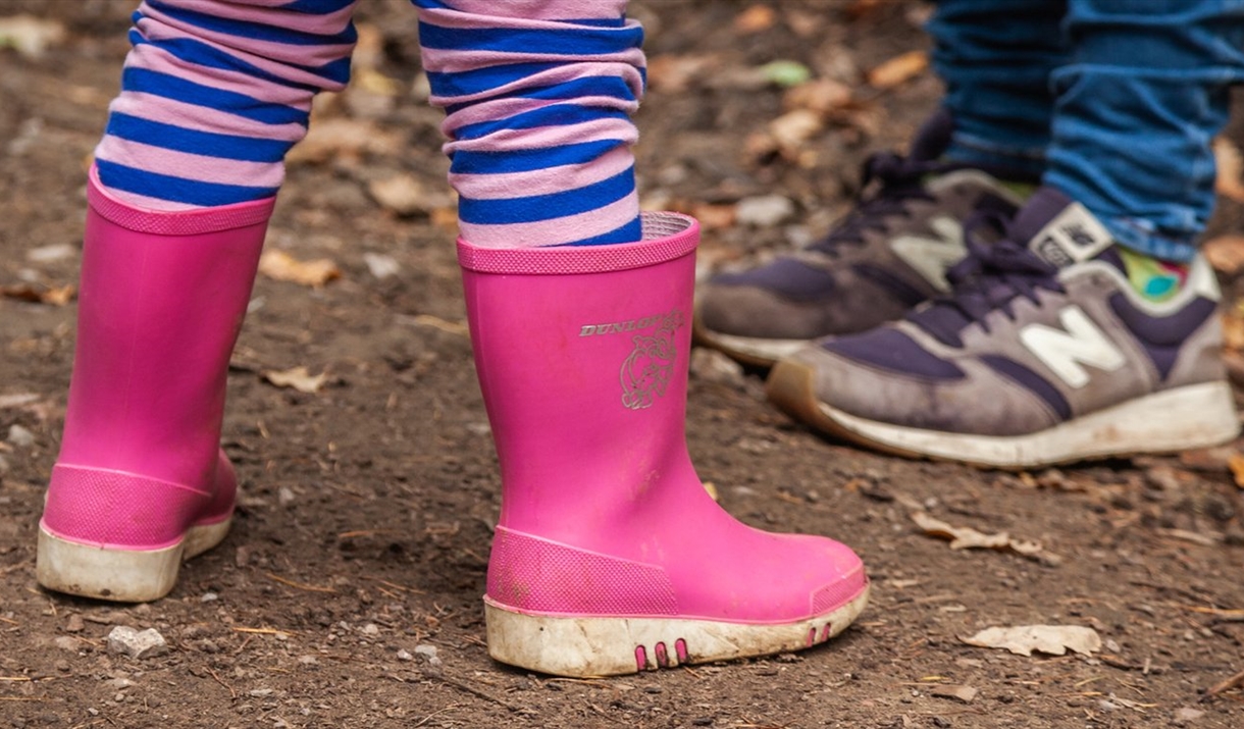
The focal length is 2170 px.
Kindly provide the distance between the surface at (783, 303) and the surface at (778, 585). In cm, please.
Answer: Approx. 36.1 cm
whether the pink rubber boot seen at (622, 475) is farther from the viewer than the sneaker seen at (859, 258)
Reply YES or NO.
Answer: NO
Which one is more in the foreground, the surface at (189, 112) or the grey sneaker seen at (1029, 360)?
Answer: The surface at (189, 112)
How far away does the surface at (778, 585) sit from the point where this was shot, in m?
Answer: Approx. 0.890 m
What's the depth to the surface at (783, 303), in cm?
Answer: Approx. 122.8 cm
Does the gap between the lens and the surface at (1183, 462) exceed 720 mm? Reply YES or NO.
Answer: YES
